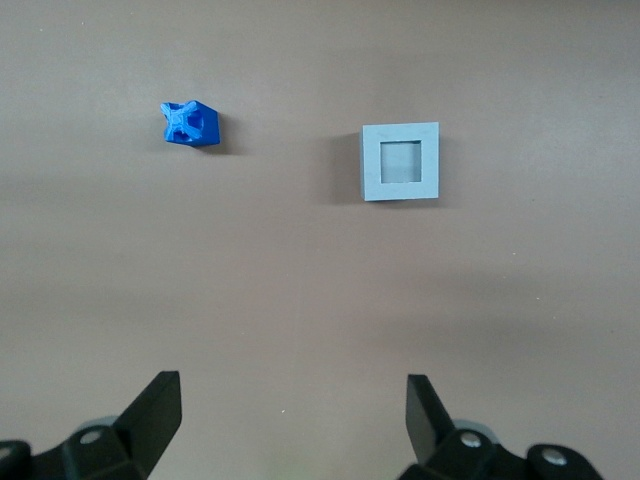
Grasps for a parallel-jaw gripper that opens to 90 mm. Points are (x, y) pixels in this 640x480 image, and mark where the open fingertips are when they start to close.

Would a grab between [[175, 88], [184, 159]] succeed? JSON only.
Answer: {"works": true}

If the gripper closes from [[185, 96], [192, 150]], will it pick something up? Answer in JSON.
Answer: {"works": true}

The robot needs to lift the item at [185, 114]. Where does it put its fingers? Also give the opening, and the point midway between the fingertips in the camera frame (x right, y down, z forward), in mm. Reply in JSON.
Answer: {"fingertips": [[185, 156], [190, 88]], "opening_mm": 84, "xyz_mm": [-171, -147, 480]}

